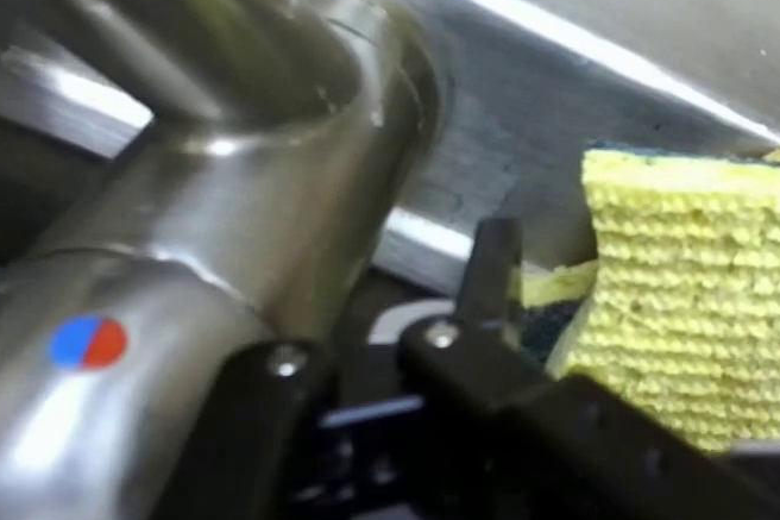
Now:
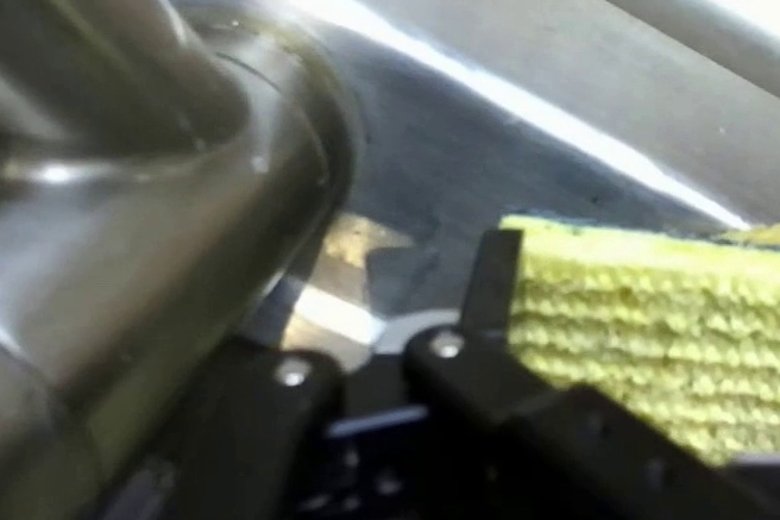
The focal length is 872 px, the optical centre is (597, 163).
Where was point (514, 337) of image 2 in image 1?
[600, 254]
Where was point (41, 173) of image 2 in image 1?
[215, 146]
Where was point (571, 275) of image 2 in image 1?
[650, 201]
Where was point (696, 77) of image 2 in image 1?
[734, 0]
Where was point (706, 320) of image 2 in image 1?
[766, 233]
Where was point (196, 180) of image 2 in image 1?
[333, 139]
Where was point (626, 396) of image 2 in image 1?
[696, 300]
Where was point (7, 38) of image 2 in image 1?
[200, 45]
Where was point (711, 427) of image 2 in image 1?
[769, 320]
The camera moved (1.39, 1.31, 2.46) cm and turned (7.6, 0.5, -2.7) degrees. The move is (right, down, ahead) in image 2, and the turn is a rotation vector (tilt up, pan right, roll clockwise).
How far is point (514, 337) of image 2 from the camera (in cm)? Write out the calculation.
Same point in image 1: (600, 254)
Lens distortion: small
With the camera's turn undone = (600, 254) rotated by (-7.6, -0.5, 2.7) degrees = (585, 373)
Parallax in x = 585 - 514 = 71 px
Pixels from centre = 585 - 597 = -12 px
Depth = (focal length * move right - pixels from centre * move ahead) / parallax = (872 * 1.39 - (-12) * 2.46) / 71 = (1212.08 - (-29.52)) / 71 = 1241.6 / 71 = 17.5 cm
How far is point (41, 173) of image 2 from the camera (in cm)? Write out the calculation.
Same point in image 1: (215, 146)
Lens distortion: small
With the camera's turn undone = (215, 146) rotated by (-7.6, -0.5, 2.7) degrees = (202, 244)
Parallax in x = 202 - 41 = 161 px
Pixels from centre = 202 - 597 = -395 px
Depth = (focal length * move right - pixels from centre * move ahead) / parallax = (872 * 1.39 - (-395) * 2.46) / 161 = (1212.08 - (-971.7)) / 161 = 2183.78 / 161 = 13.6 cm
